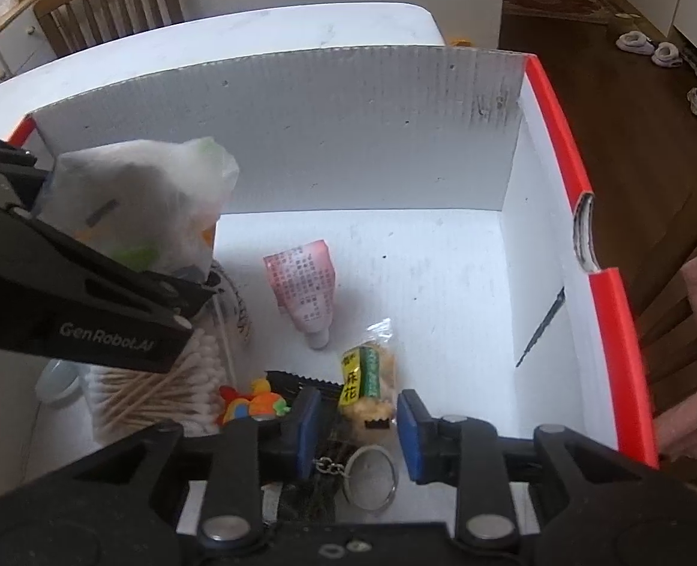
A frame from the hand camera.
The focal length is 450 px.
Can you tell me whether the plastic bag at pixel 147,198 or the pink tube at pixel 303,295 is closer to the camera? plastic bag
how about the box at pixel 568,139, is it farther than 20cm from the camera No
Tell me the distance from the viewpoint to pixel 572,57. In centimeters, please. Leave out the unit. 166.2
Is pixel 559,237 further away from the camera than pixel 18,78? No
Does pixel 240,438 fall at a range of less than 15cm from the camera? Yes
Farther one, pixel 615,344 or pixel 136,191? pixel 136,191
How far apart, point to point, are the box at pixel 568,139 and pixel 615,344? In centimeters, please. Leave out the unit. 7.6
For this image, determine the depth of pixel 663,83. In centimeters, please. Leave out the unit. 154.1
